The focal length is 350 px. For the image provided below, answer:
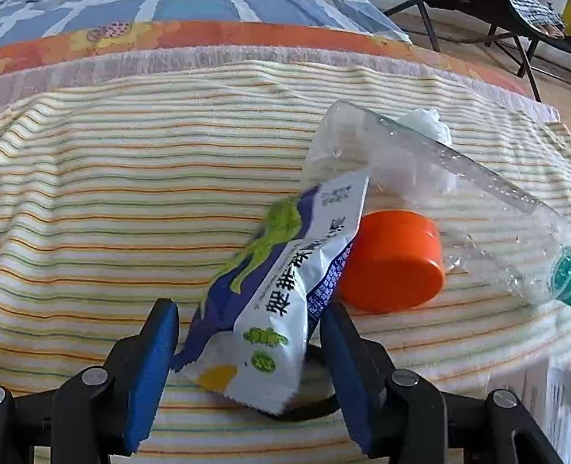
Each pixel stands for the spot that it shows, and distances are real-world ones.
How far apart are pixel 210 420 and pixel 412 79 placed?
1.022ft

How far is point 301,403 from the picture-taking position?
4.99 inches

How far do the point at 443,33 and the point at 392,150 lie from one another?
1.704m

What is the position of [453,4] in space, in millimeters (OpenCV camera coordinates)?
(492, -622, 760)

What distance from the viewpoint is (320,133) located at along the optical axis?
0.163 metres

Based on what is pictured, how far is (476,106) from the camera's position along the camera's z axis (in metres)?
0.295

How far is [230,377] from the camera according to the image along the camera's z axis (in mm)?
109

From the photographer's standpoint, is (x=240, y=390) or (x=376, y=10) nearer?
(x=240, y=390)

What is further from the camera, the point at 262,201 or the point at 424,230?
the point at 262,201

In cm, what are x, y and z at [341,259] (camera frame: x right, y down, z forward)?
(1.9, 0.9, 12.0)

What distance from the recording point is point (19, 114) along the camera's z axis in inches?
7.76

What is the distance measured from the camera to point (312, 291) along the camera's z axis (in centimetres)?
11.2

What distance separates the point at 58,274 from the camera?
14.0 centimetres

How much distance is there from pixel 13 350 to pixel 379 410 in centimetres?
14.5

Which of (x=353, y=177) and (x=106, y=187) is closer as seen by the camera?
(x=353, y=177)

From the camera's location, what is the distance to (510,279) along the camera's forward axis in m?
0.181

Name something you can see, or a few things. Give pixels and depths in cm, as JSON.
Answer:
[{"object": "white-and-blue foil snack wrapper", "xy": [278, 292], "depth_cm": 10.7}, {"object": "striped bedspread", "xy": [71, 213], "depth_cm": 16.0}]

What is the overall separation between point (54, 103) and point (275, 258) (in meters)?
0.213
